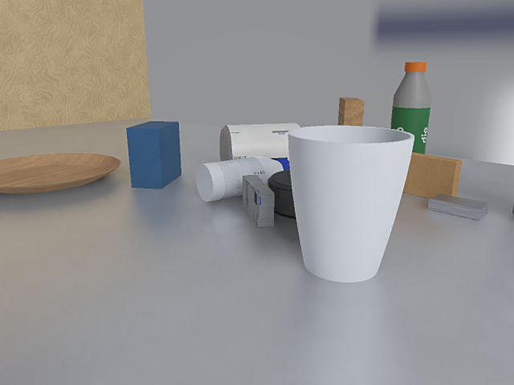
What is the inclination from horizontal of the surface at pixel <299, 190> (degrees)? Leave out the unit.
82
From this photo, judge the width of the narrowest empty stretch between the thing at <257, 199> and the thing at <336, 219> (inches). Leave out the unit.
2.3
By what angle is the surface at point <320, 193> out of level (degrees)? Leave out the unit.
82
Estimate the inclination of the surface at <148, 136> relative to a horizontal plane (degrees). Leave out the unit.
90
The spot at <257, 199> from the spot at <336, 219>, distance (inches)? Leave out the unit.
4.9
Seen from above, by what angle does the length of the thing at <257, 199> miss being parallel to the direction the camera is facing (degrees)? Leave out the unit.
13
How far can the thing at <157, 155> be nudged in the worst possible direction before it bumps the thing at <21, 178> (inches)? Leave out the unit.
1.4
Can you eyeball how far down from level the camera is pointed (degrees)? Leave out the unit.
17
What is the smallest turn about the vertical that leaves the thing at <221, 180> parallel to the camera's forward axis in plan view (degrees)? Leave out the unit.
56
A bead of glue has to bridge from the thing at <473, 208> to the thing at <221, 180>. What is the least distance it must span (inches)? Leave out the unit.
6.4
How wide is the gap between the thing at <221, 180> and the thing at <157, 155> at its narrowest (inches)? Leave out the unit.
2.3
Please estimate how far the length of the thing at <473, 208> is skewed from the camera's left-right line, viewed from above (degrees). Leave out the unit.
42
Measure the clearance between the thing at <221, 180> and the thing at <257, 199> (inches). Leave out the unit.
0.5
